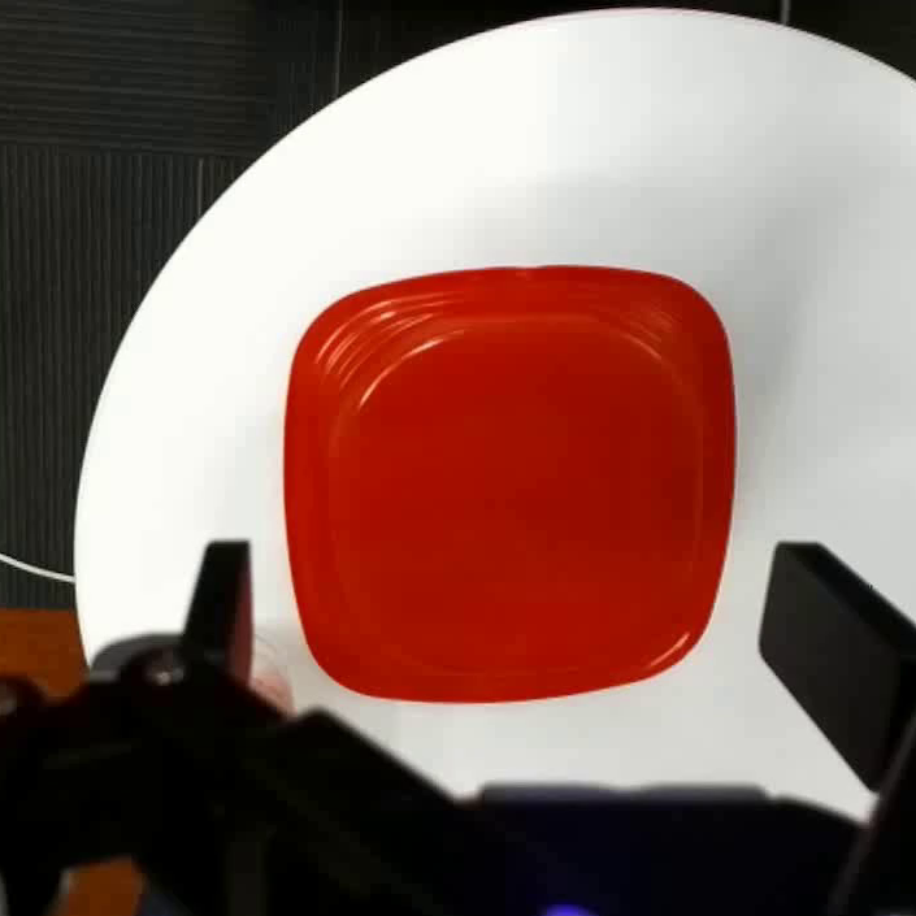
the glossy red plate physical width:
24.7 cm
depth of the glossy red plate:
49.6 cm
